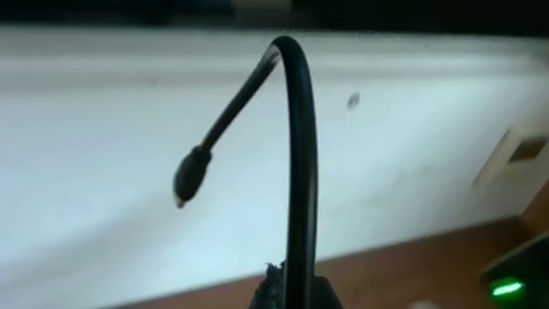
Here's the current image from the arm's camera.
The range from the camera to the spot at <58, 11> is 48.0 centimetres.
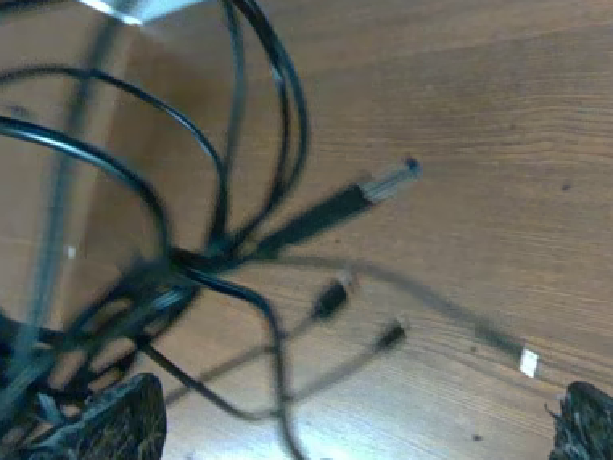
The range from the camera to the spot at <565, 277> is 34.6 centimetres.
